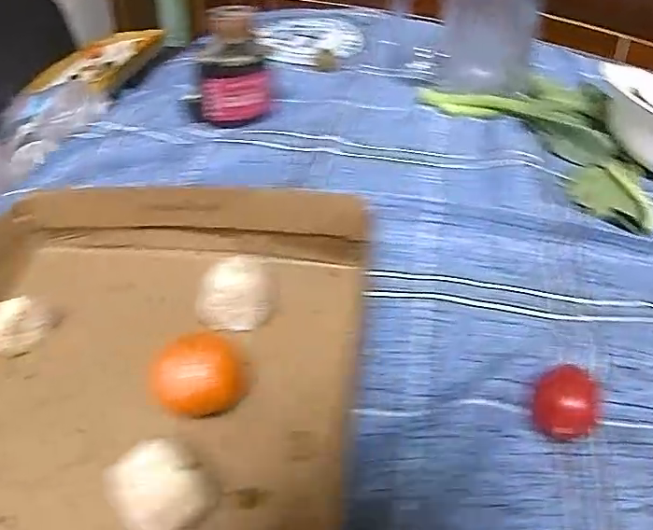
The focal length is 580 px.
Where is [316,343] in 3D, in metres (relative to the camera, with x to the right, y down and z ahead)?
(-0.005, 0.035, 0.254)

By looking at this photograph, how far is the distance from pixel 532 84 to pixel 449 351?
12.15 inches

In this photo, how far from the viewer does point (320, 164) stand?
37.7 centimetres

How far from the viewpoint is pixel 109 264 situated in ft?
0.988

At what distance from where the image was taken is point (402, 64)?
51.9cm

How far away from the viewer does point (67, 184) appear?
0.358m

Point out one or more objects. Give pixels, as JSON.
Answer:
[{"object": "cardboard tray", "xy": [343, 360]}]

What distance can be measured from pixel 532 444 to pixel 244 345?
13.1cm

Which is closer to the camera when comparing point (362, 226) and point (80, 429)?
point (80, 429)

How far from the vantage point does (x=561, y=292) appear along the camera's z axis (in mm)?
284

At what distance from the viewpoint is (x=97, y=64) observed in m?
1.078

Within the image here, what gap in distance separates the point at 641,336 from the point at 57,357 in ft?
0.940

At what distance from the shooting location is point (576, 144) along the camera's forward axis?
0.396 m

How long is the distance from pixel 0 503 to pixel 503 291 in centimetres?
25.4

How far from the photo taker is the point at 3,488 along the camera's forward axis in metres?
0.194

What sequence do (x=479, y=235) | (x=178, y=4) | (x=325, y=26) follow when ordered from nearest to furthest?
(x=479, y=235) → (x=325, y=26) → (x=178, y=4)

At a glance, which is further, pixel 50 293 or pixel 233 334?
pixel 50 293

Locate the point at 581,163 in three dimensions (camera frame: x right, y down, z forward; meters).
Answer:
(0.183, -0.081, 0.389)
